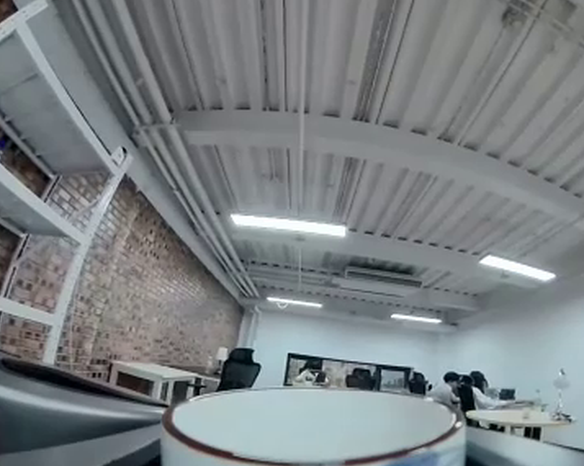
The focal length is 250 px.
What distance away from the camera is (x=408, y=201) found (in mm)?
2499

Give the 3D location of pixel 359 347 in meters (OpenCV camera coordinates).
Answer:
(1.223, 2.065, 4.053)

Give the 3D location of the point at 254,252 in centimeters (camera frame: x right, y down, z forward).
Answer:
(-63.7, 31.8, 418.6)

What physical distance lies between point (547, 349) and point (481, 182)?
2678 millimetres

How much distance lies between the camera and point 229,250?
10.951 feet

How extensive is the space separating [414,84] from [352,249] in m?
2.001

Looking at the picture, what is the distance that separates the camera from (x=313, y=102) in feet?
6.092

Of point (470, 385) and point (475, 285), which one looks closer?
point (470, 385)

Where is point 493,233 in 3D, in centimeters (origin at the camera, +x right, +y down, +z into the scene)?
(241.7, -13.0, 249.3)

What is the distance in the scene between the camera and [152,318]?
2.389 m

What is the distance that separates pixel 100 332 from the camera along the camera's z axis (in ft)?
5.460

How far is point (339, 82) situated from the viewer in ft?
5.536

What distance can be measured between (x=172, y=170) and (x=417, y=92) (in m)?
2.008

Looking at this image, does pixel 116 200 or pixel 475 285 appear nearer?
pixel 116 200

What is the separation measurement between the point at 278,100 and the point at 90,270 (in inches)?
74.41

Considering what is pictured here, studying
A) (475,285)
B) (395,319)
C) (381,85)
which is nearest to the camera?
(381,85)

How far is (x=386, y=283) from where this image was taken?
3.532 m

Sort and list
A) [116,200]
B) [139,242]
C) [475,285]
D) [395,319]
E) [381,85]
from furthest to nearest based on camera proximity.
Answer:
[395,319] > [475,285] > [139,242] > [116,200] > [381,85]

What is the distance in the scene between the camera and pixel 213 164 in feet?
8.454

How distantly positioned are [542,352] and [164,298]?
496.6cm

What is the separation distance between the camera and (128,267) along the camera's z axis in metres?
2.057

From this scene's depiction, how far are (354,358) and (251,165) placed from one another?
360.8 centimetres

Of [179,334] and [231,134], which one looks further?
[179,334]
